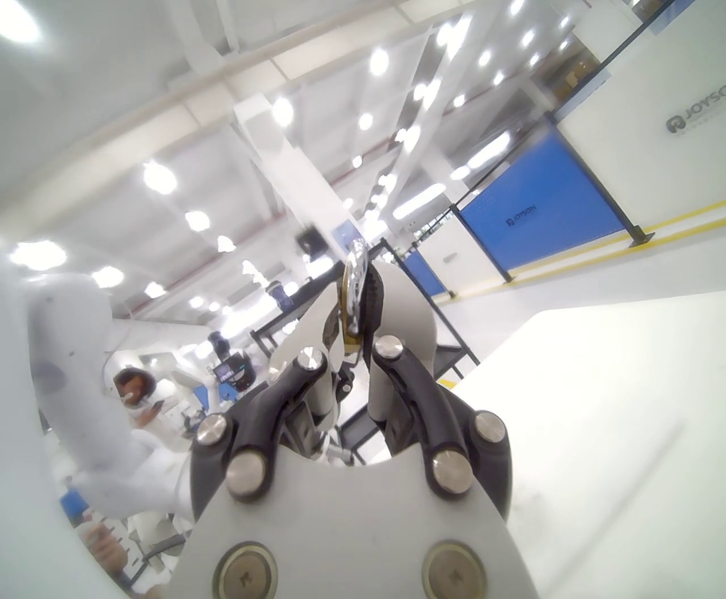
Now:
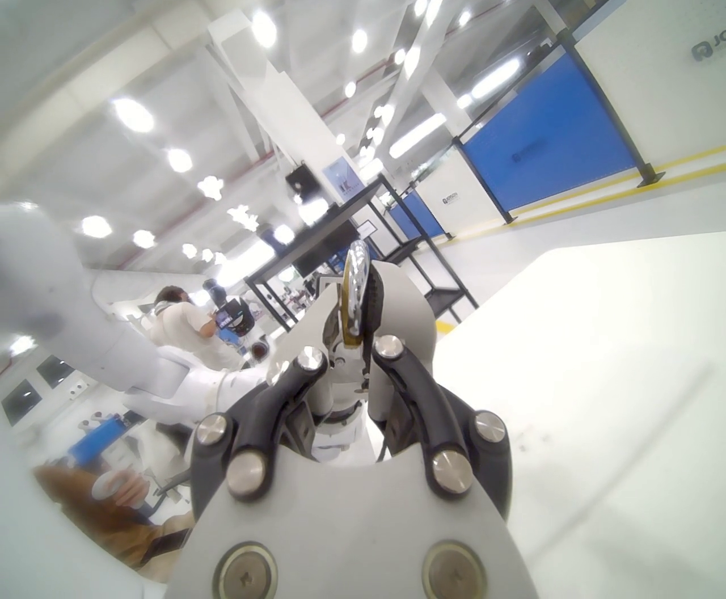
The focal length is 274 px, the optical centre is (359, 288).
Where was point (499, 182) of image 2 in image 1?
[496, 243]
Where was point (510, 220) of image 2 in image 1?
[510, 279]
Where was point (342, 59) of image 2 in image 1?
[350, 137]
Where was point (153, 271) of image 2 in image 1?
[159, 321]
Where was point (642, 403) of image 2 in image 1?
[622, 461]
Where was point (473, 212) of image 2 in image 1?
[473, 271]
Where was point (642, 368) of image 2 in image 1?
[621, 427]
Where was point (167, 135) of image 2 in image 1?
[188, 196]
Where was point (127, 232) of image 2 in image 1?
[139, 283]
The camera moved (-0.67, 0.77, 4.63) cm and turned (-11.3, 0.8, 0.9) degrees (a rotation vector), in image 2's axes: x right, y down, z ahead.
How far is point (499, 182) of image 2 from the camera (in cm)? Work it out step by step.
Same point in image 1: (496, 243)
Lens distortion: small
With the camera's turn undone = (496, 243) rotated by (11.3, -0.8, -0.9) degrees = (497, 183)
Shift in x = 497 - 499 = -2 px, too small to triangulate
Depth ≈ 301.0 cm
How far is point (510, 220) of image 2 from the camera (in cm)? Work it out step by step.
Same point in image 1: (510, 279)
Lens distortion: small
With the camera's turn undone = (510, 279) rotated by (11.3, -0.8, -0.9) degrees = (508, 222)
Shift in x = 508 - 510 = -2 px, too small to triangulate
Depth ≈ 315.9 cm
